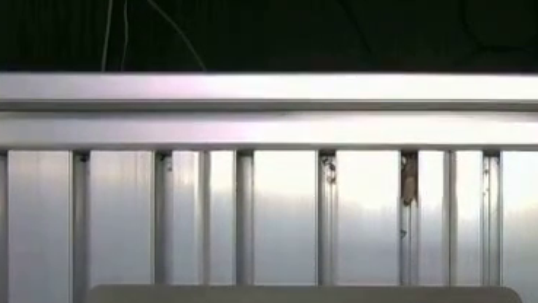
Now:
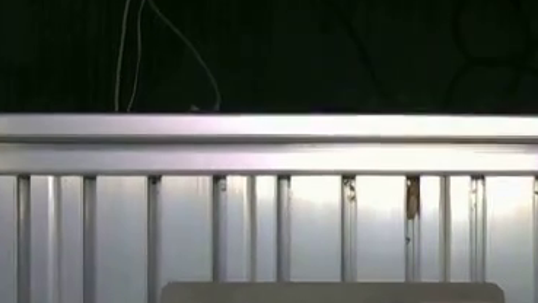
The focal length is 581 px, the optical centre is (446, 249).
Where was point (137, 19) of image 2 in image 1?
[124, 4]
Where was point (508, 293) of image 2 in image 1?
[528, 302]
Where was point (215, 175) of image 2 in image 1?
[158, 150]
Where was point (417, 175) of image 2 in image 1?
[415, 150]
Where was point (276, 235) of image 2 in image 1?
[235, 226]
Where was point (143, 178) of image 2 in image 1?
[67, 154]
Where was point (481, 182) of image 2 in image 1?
[496, 160]
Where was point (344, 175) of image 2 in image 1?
[322, 150]
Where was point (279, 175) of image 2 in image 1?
[239, 150]
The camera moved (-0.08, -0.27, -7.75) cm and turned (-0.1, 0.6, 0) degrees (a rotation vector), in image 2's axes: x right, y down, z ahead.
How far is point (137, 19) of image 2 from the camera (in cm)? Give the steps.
Match in image 1: (124, 4)
Lens distortion: too large to triangulate
Depth ≈ 117.1 cm
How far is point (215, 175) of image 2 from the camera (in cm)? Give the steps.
Match in image 1: (158, 150)
Lens distortion: small
With the camera's turn undone = (158, 150) rotated by (0.1, -0.6, 0) degrees = (150, 148)
Parallax in x = 150 - 215 = -65 px
Pixels from centre = 150 - 446 = -296 px
Depth = (focal length × move right - pixels from centre × move ahead) / parallax = (581 × (-0.08) - (-296) × (-7.75)) / (-65) = (-46.48 - 2294) / (-65) = -2340.48 / (-65) = 36.0 cm
